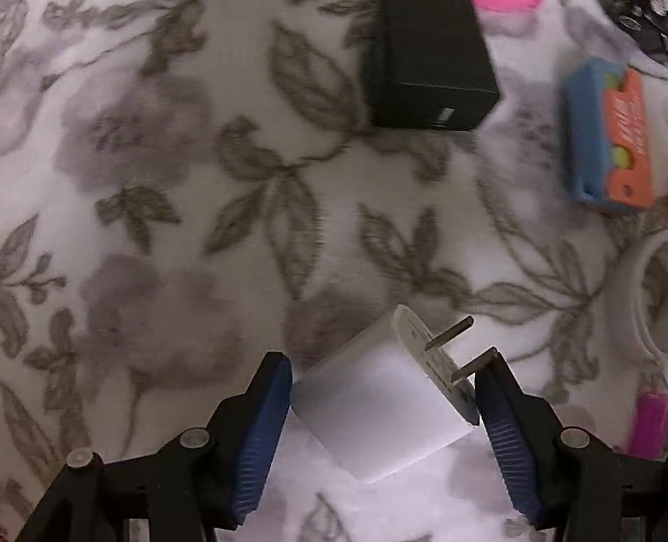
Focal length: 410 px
**Question:** Is the camera closer to the white plug adapter located at column 382, row 398 than to the spot at pixel column 76, row 360?
**Answer:** Yes.

**Question:** Please report the distance between the lens and the floral bedspread located at column 119, row 175. Measure in inches. Number only.
**Answer:** 5.5

**Question:** How far does the camera sit from the spot at pixel column 533, row 87? Measure in inches. Number only.
**Answer:** 5.9

**Question:** How far is the floral bedspread located at column 119, row 175 away from the white plug adapter located at column 382, row 398? Measure in inches. Number only.
**Answer:** 4.9

**Question:** Distance of the spot at pixel column 465, row 205 from camera < 3 inches?
**Answer:** No.

**Question:** For the log: distance between the spot at pixel column 288, row 479 and the spot at pixel column 64, row 151? Measure in inches. Number only.
**Answer:** 6.3

**Question:** Can you tell if the spot at pixel column 270, row 78 is more than 3 inches away from the camera?
**Answer:** Yes.

**Question:** What's the camera depth reading for the spot at pixel column 64, row 151? Measure in inches. Number only.
**Answer:** 5.5

